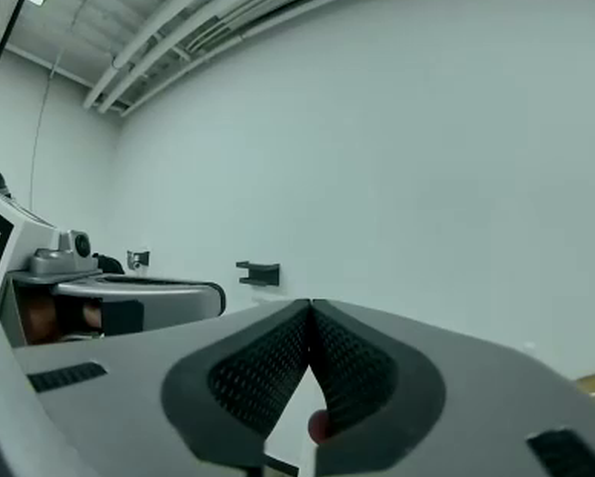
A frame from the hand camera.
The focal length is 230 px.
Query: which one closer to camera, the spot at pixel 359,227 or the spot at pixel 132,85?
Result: It looks like the spot at pixel 359,227 is nearer.
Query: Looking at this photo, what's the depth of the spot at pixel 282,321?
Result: Looks like 9.5 centimetres.
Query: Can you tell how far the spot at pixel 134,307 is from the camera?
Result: Looks like 12.6 centimetres.
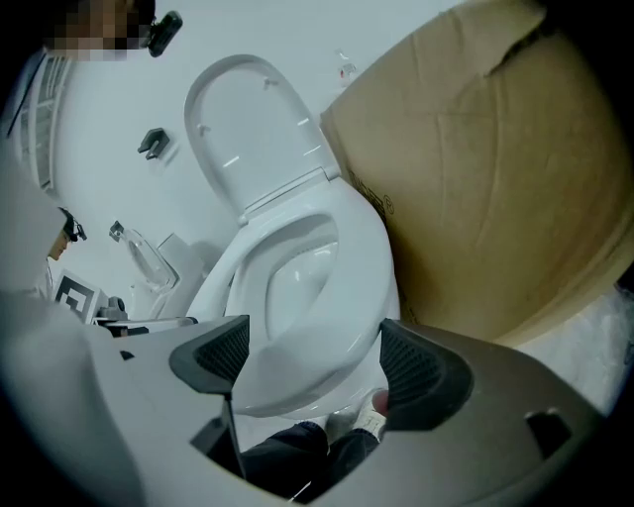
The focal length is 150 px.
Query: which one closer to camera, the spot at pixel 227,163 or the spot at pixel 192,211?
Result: It looks like the spot at pixel 227,163 is nearer.
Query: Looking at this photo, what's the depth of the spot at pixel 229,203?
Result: Looks like 46.2 centimetres.
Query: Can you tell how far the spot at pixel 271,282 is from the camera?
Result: Looks like 44.3 centimetres.
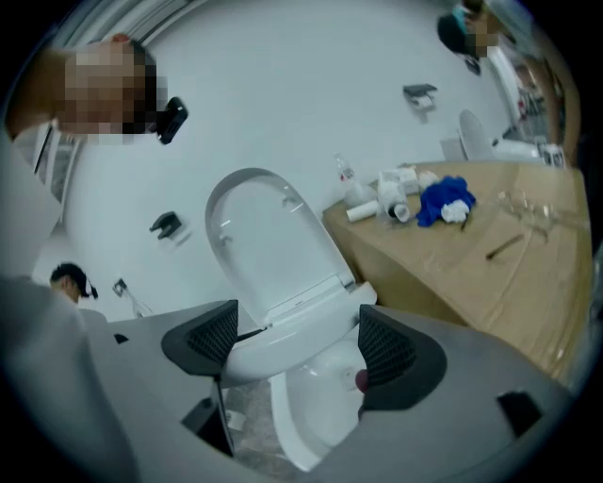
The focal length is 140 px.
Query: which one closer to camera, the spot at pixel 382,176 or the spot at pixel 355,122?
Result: It looks like the spot at pixel 382,176 is nearer.
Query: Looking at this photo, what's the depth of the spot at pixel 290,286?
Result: Looks like 50.7 centimetres.
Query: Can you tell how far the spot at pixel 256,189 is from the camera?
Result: Looks like 45.5 centimetres.
